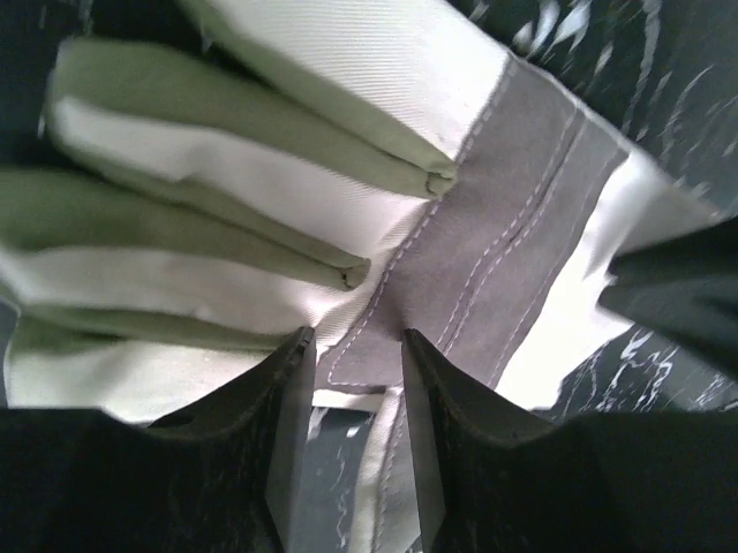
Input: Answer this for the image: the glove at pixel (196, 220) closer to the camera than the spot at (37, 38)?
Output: no
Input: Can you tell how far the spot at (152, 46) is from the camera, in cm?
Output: 9.2 centimetres
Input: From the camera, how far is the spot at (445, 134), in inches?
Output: 5.0 inches
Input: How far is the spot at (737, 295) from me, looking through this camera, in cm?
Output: 15.9 centimetres
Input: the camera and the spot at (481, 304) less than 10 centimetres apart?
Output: no
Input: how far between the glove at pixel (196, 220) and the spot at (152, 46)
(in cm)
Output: 4.0 centimetres
